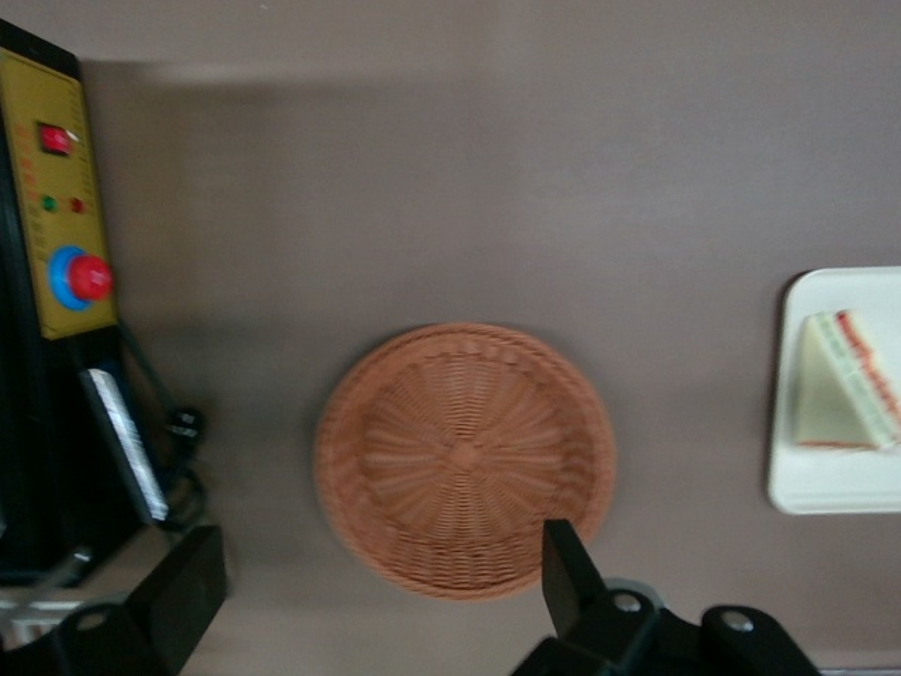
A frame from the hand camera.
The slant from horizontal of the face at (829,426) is 7°.
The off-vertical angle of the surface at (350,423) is 34°.
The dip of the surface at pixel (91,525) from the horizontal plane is 89°.
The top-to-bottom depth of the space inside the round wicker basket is 1.7 inches.
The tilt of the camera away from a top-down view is 10°.
